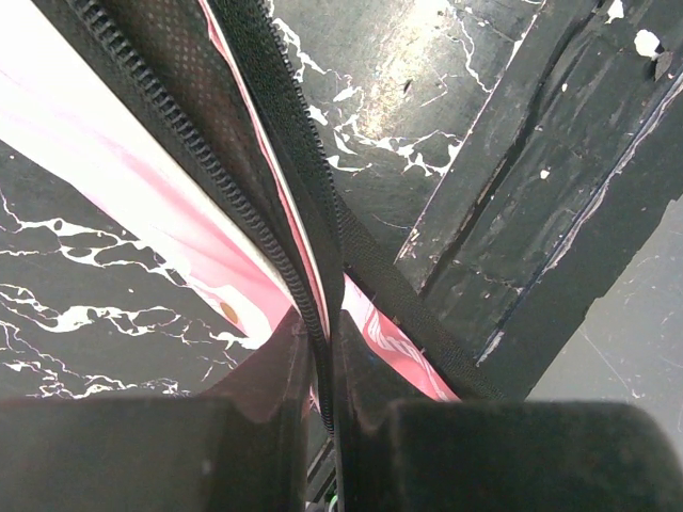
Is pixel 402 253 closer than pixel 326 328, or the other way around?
pixel 326 328

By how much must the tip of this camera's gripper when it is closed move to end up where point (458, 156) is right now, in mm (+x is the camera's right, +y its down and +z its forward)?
(78, -80, 138)

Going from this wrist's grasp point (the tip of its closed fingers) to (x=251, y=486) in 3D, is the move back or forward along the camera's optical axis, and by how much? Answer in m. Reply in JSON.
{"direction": "back", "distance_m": 0.099}

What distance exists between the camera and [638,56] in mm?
278

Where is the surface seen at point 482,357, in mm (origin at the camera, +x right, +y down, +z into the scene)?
(105, 76, 347)

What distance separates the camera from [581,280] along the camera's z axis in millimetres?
331

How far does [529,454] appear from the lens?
0.032 metres

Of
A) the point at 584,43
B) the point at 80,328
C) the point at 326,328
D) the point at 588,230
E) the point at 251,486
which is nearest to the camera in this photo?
the point at 251,486

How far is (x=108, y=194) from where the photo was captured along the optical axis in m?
0.252

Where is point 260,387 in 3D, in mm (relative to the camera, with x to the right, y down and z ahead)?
(-14, 24, 82)

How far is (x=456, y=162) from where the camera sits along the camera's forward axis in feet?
0.948

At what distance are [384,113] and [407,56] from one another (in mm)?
33

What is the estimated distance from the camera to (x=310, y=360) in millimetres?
105

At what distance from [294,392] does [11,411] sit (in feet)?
0.178

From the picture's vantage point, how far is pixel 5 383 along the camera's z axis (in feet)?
0.995

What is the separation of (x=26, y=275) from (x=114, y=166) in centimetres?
10.3

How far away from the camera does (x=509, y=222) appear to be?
311 millimetres

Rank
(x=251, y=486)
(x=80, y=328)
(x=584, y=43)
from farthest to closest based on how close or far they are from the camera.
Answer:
(x=80, y=328), (x=584, y=43), (x=251, y=486)

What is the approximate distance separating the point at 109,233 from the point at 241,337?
107mm

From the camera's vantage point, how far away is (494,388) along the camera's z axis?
1.175 ft

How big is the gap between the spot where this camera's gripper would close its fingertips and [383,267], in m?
0.158

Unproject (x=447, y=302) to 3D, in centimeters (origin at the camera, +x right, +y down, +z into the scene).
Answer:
(7.5, 3.3, 32.9)

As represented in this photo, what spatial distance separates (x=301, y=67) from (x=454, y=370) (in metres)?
0.228

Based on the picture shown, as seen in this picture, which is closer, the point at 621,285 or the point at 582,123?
the point at 582,123

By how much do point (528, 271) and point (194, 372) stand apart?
244 mm

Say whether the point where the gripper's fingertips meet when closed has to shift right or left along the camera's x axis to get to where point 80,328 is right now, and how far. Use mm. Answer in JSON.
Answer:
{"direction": "left", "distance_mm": 164}

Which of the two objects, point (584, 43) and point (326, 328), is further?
point (584, 43)
